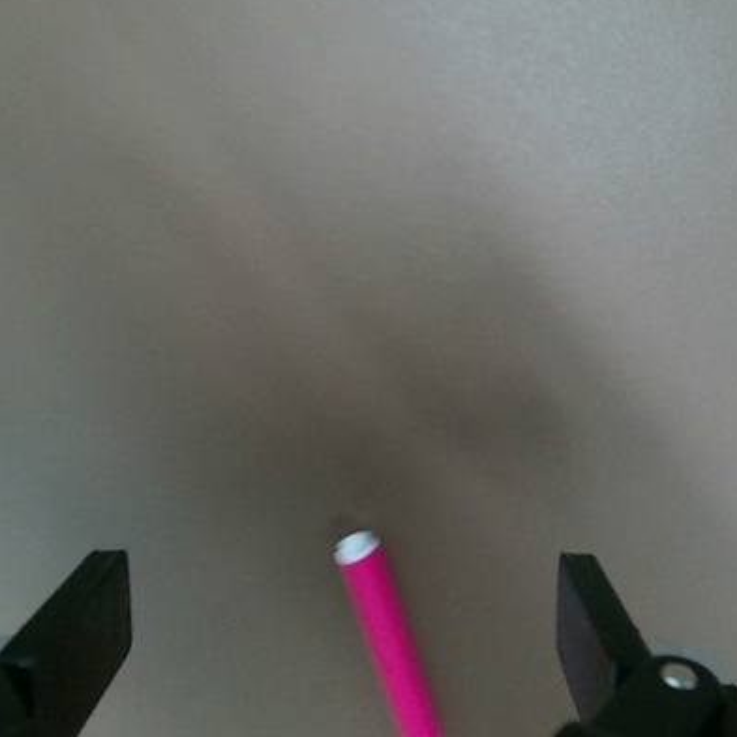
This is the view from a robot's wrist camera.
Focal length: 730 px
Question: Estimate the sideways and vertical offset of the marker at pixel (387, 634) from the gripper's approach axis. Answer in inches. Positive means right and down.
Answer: 0.3, 3.3

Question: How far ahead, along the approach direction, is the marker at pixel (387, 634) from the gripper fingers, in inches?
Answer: 4.6

